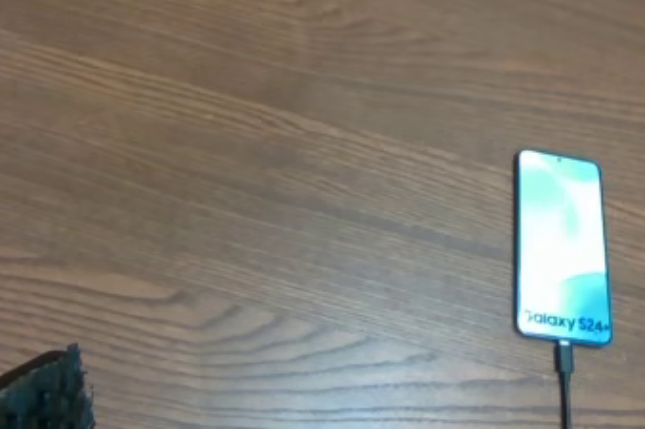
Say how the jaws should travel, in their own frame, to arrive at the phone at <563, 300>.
Right by 13.5 cm; down by 22.4 cm; forward by 30.7 cm

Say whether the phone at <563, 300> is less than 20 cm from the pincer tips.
No

